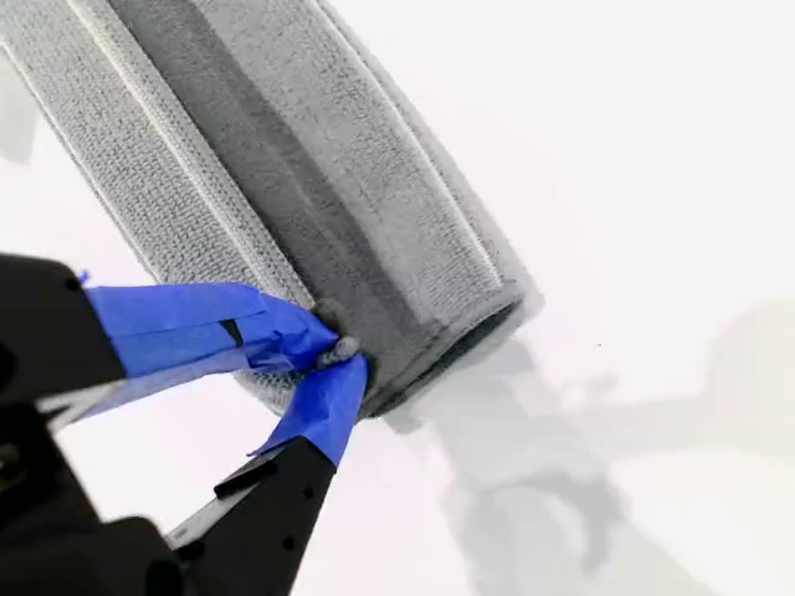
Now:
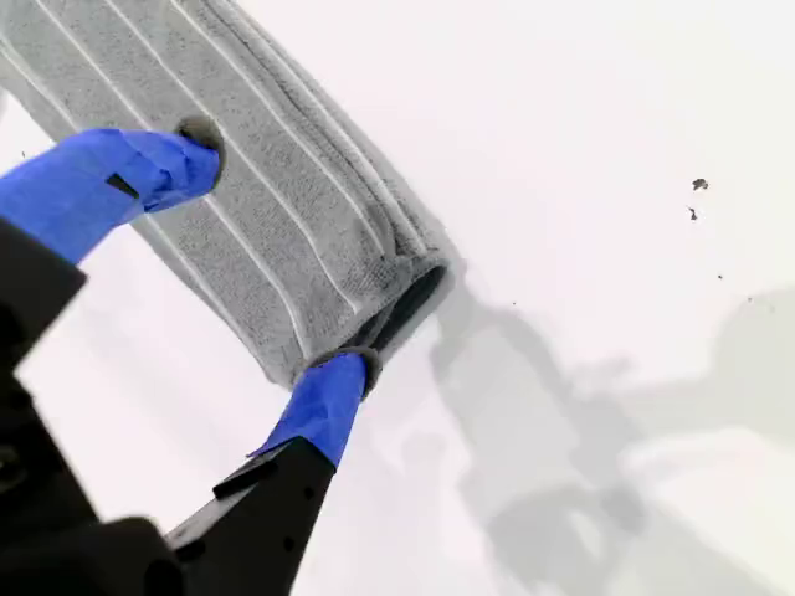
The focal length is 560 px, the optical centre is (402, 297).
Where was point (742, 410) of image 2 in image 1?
out of view
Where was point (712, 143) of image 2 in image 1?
out of view
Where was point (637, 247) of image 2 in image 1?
[748, 298]
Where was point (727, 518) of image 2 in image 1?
out of view
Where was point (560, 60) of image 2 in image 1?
[679, 75]
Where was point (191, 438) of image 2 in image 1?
[205, 448]
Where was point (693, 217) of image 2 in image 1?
out of view
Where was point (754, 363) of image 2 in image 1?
out of view
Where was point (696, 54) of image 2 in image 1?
out of view
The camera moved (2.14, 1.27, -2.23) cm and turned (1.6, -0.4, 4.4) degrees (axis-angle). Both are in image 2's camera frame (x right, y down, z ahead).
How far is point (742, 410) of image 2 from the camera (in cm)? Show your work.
Same point in image 1: out of view, so can't triangulate
Depth by eye ≈ 17.0 cm
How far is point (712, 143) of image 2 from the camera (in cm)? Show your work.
Same point in image 1: out of view, so can't triangulate
Depth by eye ≈ 15.9 cm
